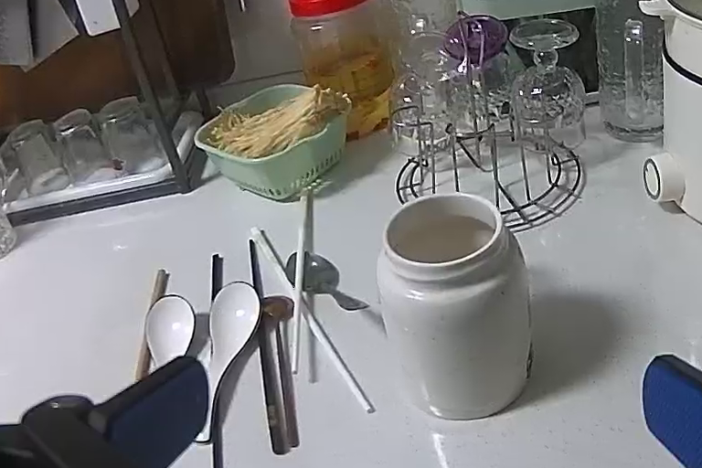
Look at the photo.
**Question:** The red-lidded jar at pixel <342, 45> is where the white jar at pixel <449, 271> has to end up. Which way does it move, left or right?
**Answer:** left

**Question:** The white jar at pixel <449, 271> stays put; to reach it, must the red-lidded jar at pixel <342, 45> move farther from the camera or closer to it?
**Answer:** closer

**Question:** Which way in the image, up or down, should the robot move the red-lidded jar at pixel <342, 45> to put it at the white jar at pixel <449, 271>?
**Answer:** down

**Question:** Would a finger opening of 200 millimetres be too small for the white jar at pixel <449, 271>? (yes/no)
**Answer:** No

